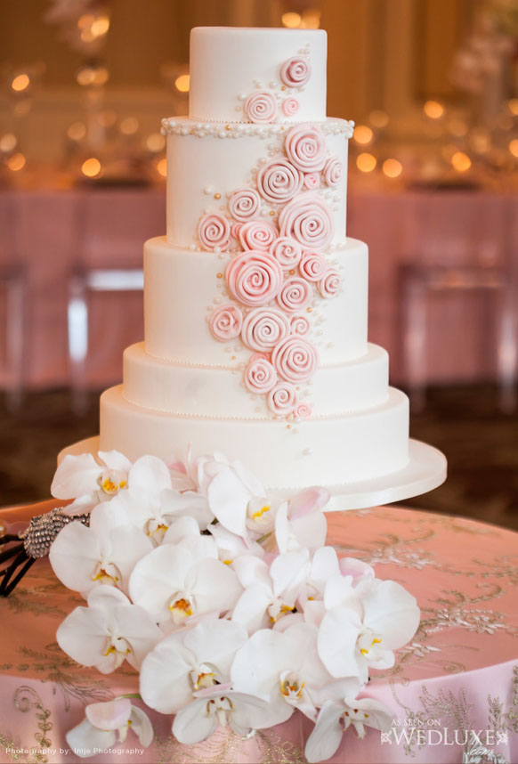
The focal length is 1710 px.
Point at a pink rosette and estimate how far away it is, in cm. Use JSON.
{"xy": [254, 278], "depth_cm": 192.2}
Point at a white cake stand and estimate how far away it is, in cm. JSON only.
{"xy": [365, 490], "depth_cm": 195.4}
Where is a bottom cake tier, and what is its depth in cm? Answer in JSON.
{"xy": [271, 442], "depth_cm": 195.1}
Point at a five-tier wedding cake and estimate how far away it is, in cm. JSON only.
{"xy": [261, 284], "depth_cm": 192.5}
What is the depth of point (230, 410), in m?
1.96
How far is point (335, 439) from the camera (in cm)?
198.1
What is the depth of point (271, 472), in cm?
195.9
